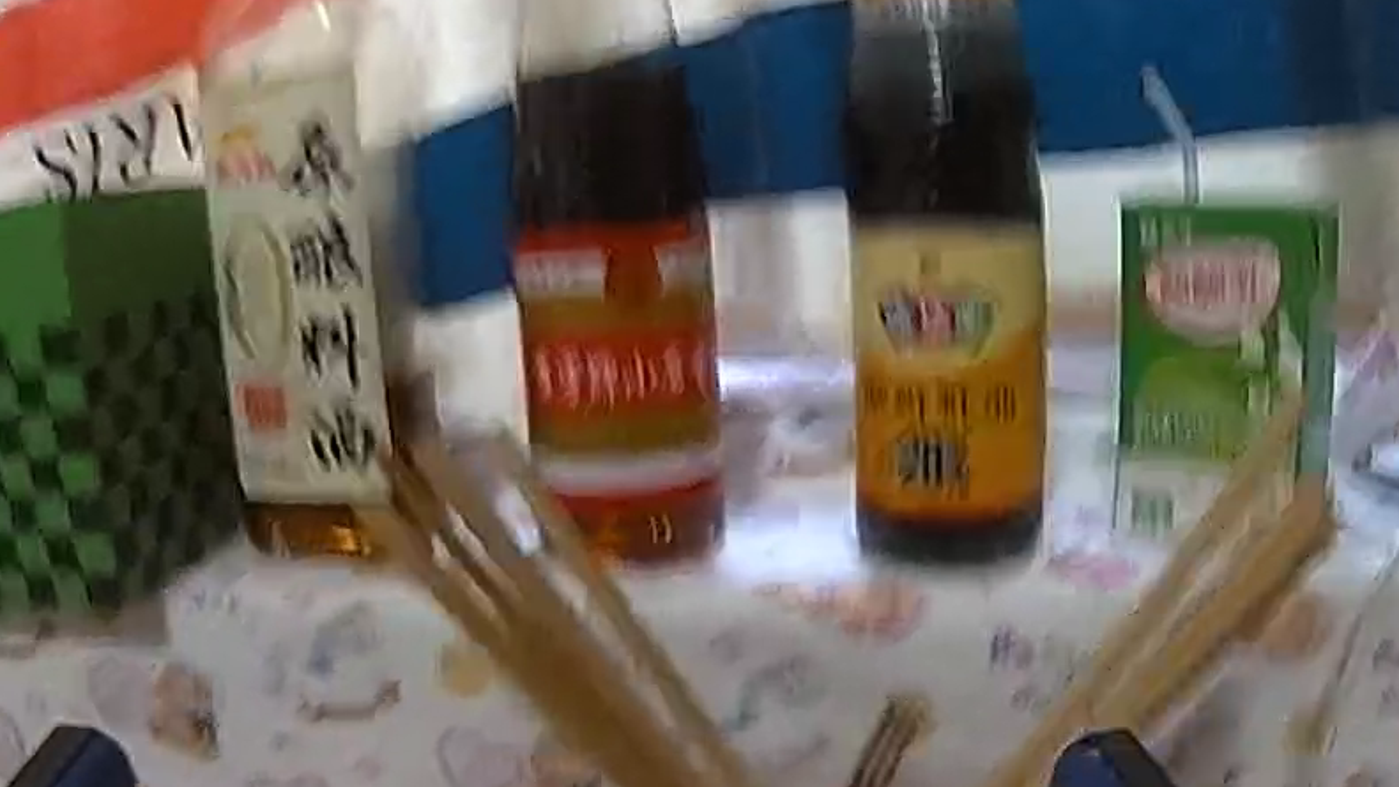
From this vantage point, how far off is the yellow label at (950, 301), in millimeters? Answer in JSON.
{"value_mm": 285}
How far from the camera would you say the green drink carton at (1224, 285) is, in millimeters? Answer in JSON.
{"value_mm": 278}
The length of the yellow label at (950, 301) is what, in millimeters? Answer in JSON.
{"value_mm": 84}
